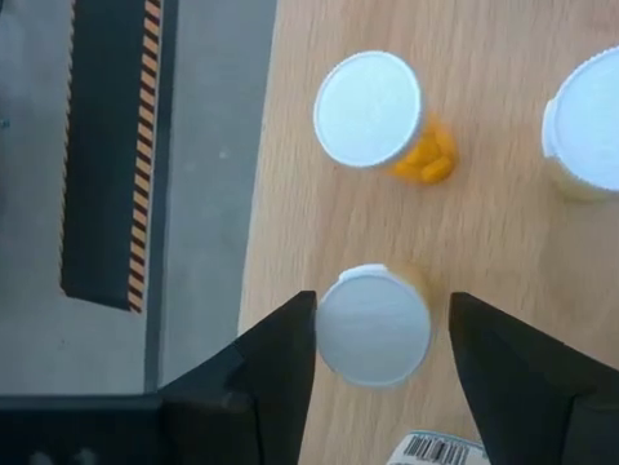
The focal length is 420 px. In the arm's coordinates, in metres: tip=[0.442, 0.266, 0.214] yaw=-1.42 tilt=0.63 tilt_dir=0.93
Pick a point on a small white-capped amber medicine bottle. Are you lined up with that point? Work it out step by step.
Small white-capped amber medicine bottle: at (373, 327)
Going straight down, the gripper lands at: (385, 309)
Gap right in the picture ≈ 0.002 m
Gap up in the picture ≈ -0.003 m
Picture right, in the arm's axes = (cos(yaw), sin(yaw)) = (cos(-1.42), sin(-1.42)) = (0.150, -0.989)
Picture up, in the arm's axes = (-sin(yaw), cos(yaw)) = (0.989, 0.150)
Move = gap right × picture right + gap up × picture up = 0.002 × (0.150, -0.989) + (-0.003) × (0.989, 0.150) = (-0.003, -0.002) m
New position = tip + move = (0.442, 0.266) + (-0.003, -0.002) = (0.439, 0.264) m
Distance to move = √((-0.003)² + (-0.002)²) = 0.004 m
Lined up (within 0.02 m)? 0.004 < 0.02, so yes
